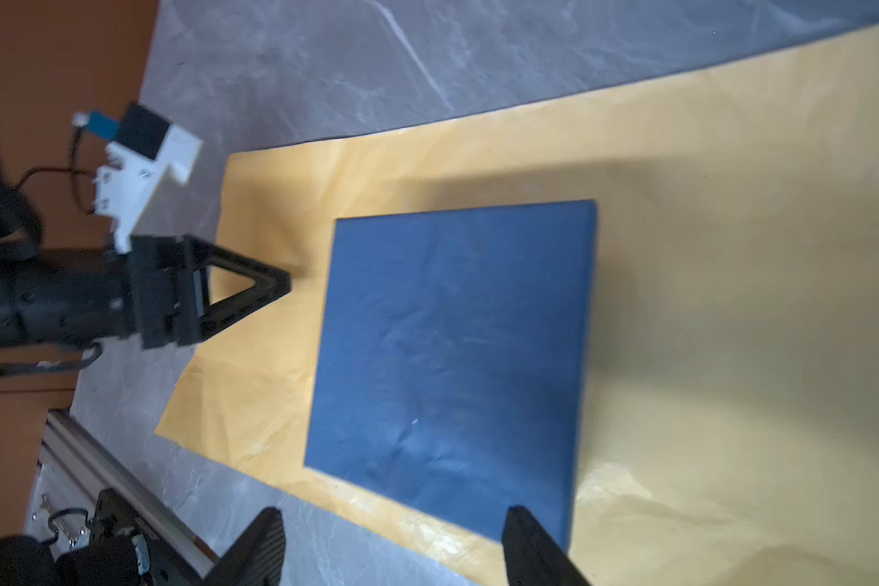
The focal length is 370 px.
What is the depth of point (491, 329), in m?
0.16
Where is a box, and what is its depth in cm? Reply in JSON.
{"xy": [445, 349], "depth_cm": 17.2}
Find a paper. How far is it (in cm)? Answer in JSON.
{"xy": [728, 338], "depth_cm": 17.6}
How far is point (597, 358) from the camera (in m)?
0.20
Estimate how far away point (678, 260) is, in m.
0.19
